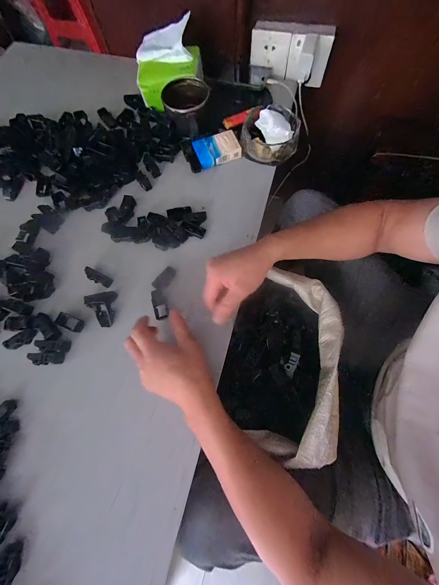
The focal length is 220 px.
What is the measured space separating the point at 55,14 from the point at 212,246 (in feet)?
6.90

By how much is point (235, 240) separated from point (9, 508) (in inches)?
20.29

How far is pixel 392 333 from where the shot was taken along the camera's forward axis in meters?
0.47

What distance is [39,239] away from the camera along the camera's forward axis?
0.42 m

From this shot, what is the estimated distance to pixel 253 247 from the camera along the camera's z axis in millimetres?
343

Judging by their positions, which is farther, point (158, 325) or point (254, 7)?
point (254, 7)

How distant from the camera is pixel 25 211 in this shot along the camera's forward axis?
0.44m

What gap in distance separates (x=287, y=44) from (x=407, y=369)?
674 mm

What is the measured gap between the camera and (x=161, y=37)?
0.47m

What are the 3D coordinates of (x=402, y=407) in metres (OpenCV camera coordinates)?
(0.225, 0.142, 0.275)

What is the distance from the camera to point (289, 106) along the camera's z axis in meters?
0.53

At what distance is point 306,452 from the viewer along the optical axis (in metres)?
0.31

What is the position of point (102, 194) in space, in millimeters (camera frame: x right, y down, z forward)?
(-237, -199, 455)

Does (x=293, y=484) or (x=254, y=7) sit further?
(x=254, y=7)

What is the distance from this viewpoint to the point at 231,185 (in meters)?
0.46

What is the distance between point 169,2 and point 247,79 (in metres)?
0.22

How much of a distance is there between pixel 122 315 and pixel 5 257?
0.24m

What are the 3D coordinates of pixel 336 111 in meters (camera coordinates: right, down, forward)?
(0.305, -0.471, 0.584)

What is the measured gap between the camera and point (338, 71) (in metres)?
0.52

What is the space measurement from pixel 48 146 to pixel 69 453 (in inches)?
23.56

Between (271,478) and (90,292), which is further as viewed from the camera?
(90,292)
